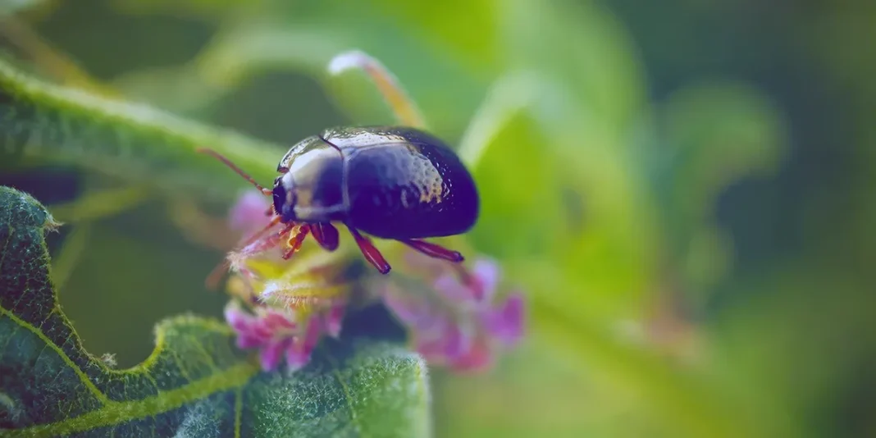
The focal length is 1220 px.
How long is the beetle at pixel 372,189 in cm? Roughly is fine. 1
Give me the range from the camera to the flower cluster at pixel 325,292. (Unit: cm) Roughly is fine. 5
